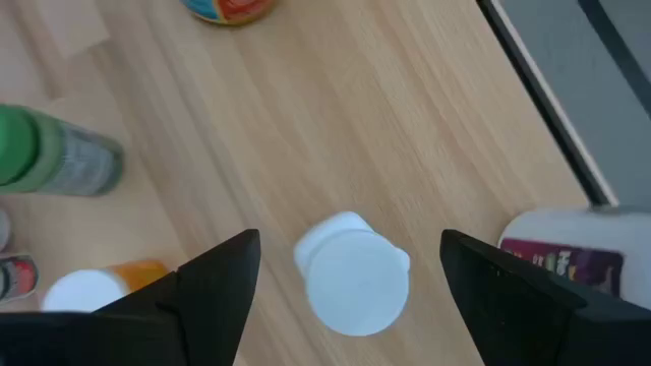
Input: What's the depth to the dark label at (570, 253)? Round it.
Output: 15 centimetres
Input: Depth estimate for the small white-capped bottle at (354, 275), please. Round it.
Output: 12 centimetres
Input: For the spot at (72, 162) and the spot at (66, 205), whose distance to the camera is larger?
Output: the spot at (66, 205)
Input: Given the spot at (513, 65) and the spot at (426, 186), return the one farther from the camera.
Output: the spot at (513, 65)
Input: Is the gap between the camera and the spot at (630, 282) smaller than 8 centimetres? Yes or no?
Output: no
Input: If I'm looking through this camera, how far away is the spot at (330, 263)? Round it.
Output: 12 centimetres
